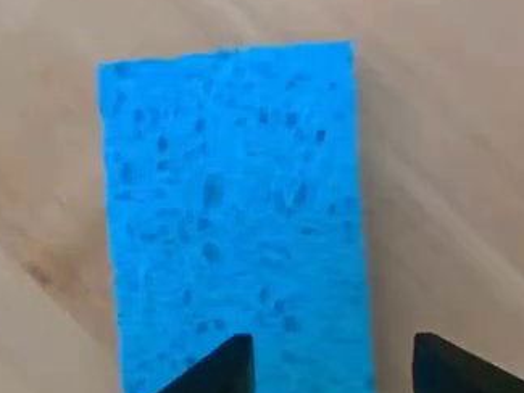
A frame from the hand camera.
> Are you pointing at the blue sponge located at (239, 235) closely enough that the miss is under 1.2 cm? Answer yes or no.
no
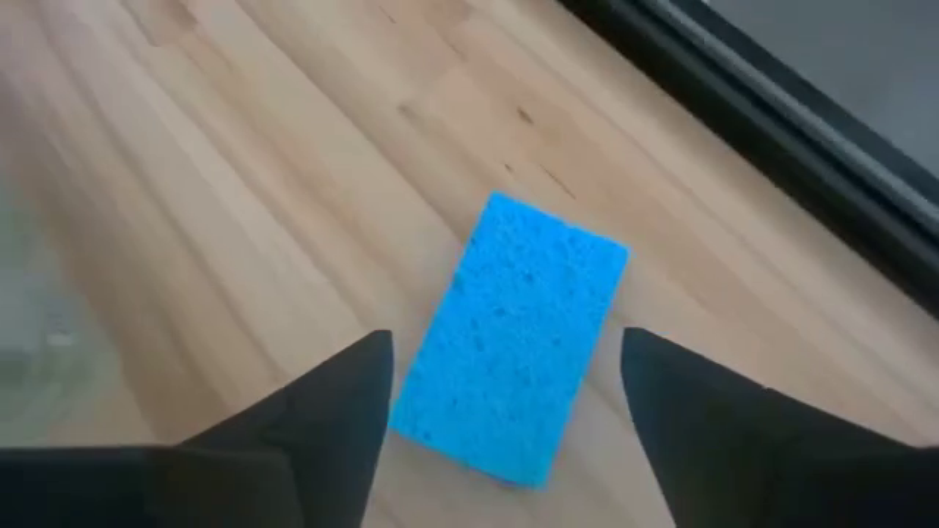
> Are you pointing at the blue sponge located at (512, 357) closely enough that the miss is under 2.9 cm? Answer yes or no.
no
